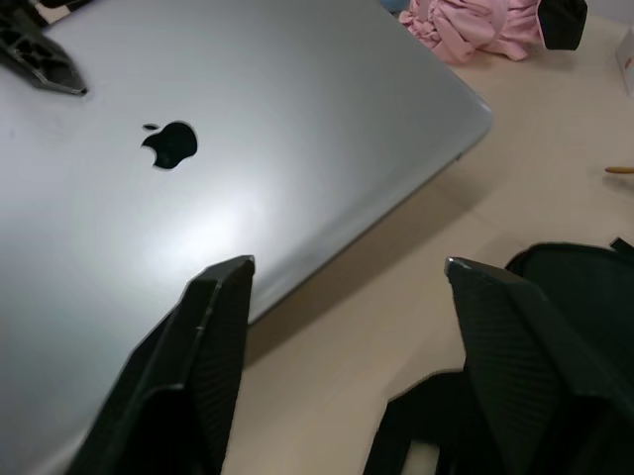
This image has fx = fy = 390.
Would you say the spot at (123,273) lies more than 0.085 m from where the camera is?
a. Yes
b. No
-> a.
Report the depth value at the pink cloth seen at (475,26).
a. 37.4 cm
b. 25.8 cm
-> a.
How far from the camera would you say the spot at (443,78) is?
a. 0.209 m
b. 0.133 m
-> a.
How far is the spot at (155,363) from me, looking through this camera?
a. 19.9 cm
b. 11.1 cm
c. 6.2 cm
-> c.
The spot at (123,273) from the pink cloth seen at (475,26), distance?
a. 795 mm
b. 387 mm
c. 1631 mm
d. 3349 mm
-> b.
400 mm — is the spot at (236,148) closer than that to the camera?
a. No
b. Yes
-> b.
